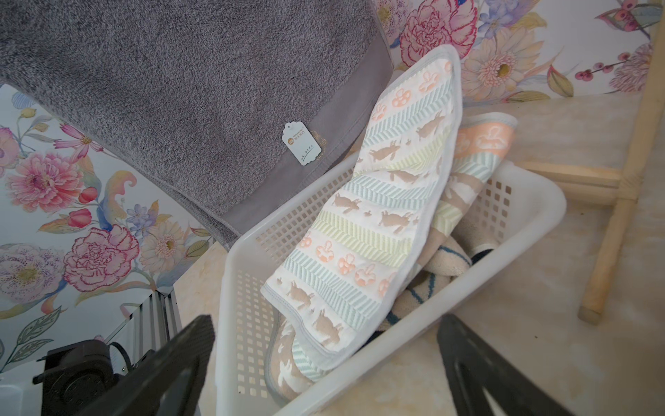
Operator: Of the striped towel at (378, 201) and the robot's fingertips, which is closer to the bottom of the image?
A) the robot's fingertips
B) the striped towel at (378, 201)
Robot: A
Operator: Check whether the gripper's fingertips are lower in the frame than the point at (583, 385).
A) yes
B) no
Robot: B
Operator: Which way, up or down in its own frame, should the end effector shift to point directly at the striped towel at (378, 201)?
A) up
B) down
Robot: B
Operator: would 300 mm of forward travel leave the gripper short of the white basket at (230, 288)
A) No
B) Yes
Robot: A
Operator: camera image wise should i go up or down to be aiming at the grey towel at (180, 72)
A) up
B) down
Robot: A
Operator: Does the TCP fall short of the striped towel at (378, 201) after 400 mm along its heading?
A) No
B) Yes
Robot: A
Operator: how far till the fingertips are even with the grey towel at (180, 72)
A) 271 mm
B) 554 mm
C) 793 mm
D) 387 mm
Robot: A
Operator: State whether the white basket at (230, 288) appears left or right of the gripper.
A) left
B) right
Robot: A
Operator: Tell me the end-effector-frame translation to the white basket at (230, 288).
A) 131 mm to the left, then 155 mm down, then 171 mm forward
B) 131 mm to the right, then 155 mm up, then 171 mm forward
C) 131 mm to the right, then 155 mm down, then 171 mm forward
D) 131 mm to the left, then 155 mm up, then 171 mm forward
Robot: A
